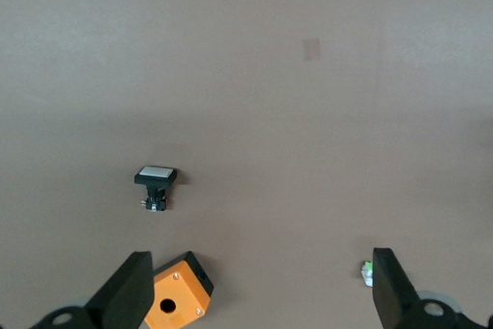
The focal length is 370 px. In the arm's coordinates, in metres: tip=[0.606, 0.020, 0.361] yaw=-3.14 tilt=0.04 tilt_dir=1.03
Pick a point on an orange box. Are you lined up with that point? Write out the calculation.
Orange box: pixel (184, 287)
Where the gripper would land: (286, 130)
Error right in the picture ~ -0.138 m
Error up in the picture ~ -0.201 m
Picture right, in the arm's axes = (cos(yaw), sin(yaw)) = (cos(-3.14), sin(-3.14)) = (-1.000, -0.002)
Picture up, in the arm's axes = (-sin(yaw), cos(yaw)) = (0.002, -1.000)
Move = error right * picture right + error up * picture up = -0.138 * (-1.000, -0.002) + (-0.201) * (0.002, -1.000) = (0.138, 0.201) m
Target = tip + move = (0.606, 0.020) + (0.138, 0.201) = (0.744, 0.221) m
Length of the move = sqrt(0.138**2 + 0.201**2) = 0.244 m
Lined up (within 0.02 m)? 0.244 >= 0.02, so no
